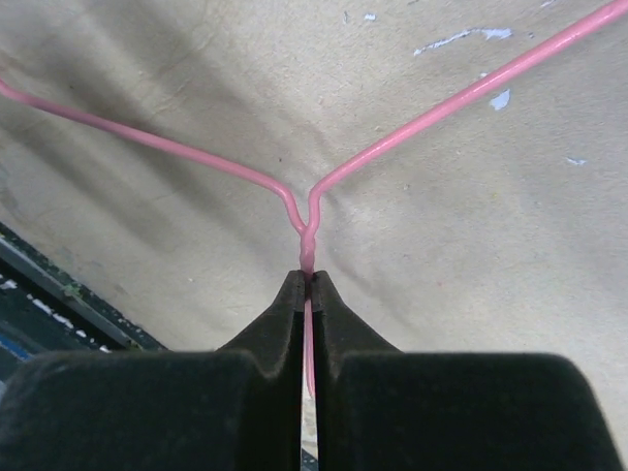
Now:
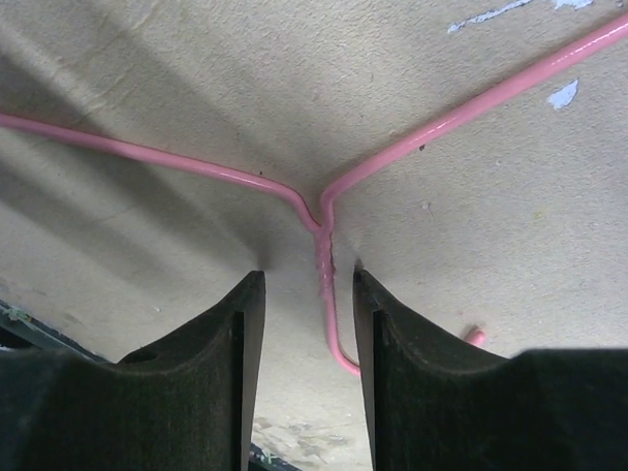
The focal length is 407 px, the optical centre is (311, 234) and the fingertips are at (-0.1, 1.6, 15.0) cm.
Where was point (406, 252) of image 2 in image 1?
[393, 227]
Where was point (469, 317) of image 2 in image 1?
[448, 288]
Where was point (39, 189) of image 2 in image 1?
[111, 174]
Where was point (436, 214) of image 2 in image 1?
[414, 194]
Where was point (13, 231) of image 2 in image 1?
[84, 209]
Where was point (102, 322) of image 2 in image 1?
[144, 293]
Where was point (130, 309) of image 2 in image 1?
[169, 280]
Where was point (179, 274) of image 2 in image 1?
[210, 247]
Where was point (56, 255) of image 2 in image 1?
[114, 231]
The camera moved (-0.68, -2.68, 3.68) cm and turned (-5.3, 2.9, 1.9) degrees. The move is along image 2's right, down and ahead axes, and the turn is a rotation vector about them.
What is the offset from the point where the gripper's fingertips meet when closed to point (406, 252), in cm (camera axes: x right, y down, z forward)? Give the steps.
Same point in image 1: (393, 227)
Lens distortion: small
With the camera's turn undone = (393, 227) rotated by (5.3, -2.9, -1.9) degrees = (371, 187)
Disparity in y = 187 - 252 = -65 px
Pixels from centre = 187 - 234 = -47 px
Depth = (focal length * move down - pixels from centre * move ahead) / disparity = (407 * (-2.68) - (-47) * 3.68) / (-65) = (-1090.76 - (-172.96)) / (-65) = -917.8 / (-65) = 14.1 cm
Right of the camera = (x - centre x) * depth / focal length = (406 - 311) * 14.1 / 407 = 3.3 cm
Down from the camera = (y - centre y) * depth / focal length = (252 - 234) * 14.1 / 407 = 0.6 cm
From the fingertips = (right, down, depth) - fingertips = (3.3, 0.6, 14.1) - (-0.1, 1.6, 15.0) = (3.4, -1.0, -0.9) cm
Would the fingertips close on that exact spot? maybe
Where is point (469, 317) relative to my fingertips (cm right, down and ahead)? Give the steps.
Same point in image 1: (448, 288)
Lens distortion: small
With the camera's turn undone = (448, 288) rotated by (5.3, -2.9, -1.9) degrees = (426, 245)
Disparity in y = 245 - 317 = -72 px
Pixels from centre = 245 - 234 = 11 px
Depth = (focal length * move down - pixels from centre * move ahead) / disparity = (407 * (-2.68) - 11 * 3.68) / (-72) = (-1090.76 - 40.48) / (-72) = -1131.24 / (-72) = 15.7 cm
Right of the camera = (x - centre x) * depth / focal length = (469 - 311) * 15.7 / 407 = 6.1 cm
Down from the camera = (y - centre y) * depth / focal length = (317 - 234) * 15.7 / 407 = 3.2 cm
From the fingertips = (right, down, depth) - fingertips = (6.1, 3.2, 15.7) - (-0.1, 1.6, 15.0) = (6.2, 1.6, 0.7) cm
Would the fingertips close on that exact spot? no
